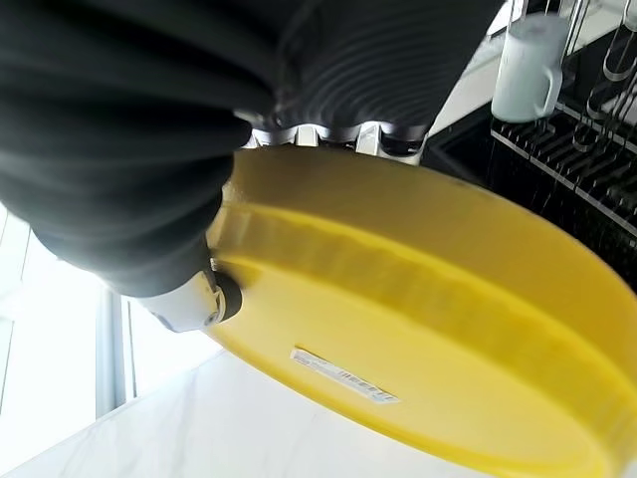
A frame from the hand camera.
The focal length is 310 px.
**The spot at <223, 177> is how far from the camera, in mm? Just the number.**
69

**I'd like the distance from the camera to the spot at <85, 248>. (in mm) Just the number.**
61

**How far is the spot at <420, 409> away from the spot at <485, 349>, in mm? Just the number.**
122

**I want the depth gap: how far behind the spot at <485, 349> is the spot at <420, 409>, in mm? Just the number.**
102

